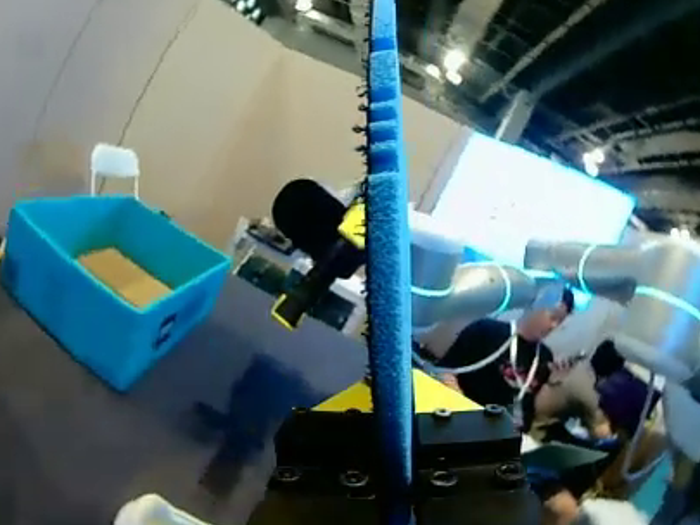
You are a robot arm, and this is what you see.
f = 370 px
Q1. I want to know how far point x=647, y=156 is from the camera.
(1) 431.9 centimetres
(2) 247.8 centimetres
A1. (1) 431.9 centimetres

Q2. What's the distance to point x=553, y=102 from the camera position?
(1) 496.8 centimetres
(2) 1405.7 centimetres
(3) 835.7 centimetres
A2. (1) 496.8 centimetres

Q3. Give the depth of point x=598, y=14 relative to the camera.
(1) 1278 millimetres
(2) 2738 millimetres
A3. (2) 2738 millimetres

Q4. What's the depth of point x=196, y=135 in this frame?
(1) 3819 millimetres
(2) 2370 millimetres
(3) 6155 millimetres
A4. (2) 2370 millimetres

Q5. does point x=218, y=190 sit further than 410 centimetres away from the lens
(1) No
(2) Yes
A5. (1) No

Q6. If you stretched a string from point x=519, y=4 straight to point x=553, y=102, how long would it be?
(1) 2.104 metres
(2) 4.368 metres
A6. (1) 2.104 metres

